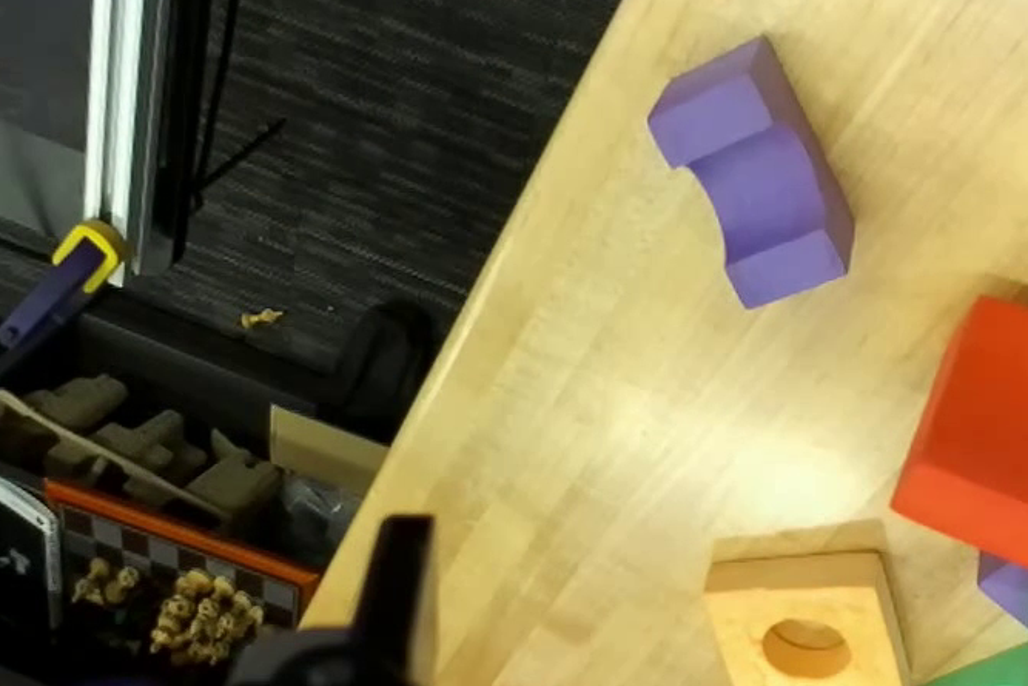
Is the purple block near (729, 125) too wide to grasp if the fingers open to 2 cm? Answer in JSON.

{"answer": true}

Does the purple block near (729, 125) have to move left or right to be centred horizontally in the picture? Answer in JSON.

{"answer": "left"}

